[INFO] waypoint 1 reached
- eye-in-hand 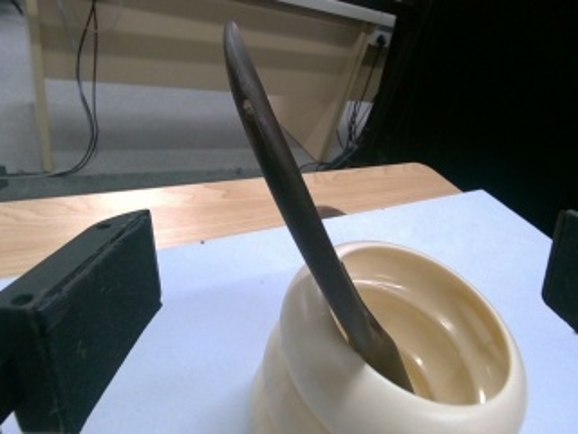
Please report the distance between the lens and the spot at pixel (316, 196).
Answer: around 43.0 cm
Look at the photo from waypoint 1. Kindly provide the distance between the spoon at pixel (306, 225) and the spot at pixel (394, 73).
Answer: around 137.8 cm
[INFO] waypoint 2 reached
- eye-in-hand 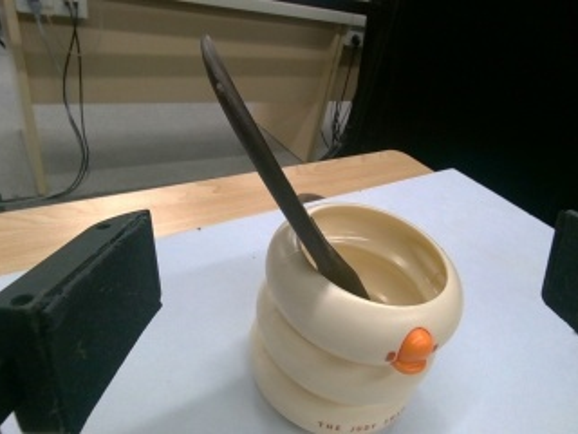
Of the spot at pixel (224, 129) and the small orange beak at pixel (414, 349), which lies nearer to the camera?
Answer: the small orange beak at pixel (414, 349)
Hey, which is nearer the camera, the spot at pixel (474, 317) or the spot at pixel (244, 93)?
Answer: the spot at pixel (474, 317)
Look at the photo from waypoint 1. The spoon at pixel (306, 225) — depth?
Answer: around 9.3 cm
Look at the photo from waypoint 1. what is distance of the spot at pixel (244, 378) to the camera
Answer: around 22.1 cm
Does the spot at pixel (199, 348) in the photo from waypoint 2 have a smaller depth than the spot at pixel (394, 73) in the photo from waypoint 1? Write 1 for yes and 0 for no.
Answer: 1
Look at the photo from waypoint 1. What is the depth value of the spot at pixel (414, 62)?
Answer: around 127.7 cm
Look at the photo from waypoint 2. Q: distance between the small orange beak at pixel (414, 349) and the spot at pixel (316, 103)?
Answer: around 178.4 cm
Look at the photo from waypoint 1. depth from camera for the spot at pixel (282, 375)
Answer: around 15.7 cm
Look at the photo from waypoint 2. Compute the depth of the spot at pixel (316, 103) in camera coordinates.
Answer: around 184.3 cm
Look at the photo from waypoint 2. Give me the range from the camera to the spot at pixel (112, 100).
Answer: around 135.9 cm
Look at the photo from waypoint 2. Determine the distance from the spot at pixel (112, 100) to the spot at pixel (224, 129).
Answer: around 83.7 cm
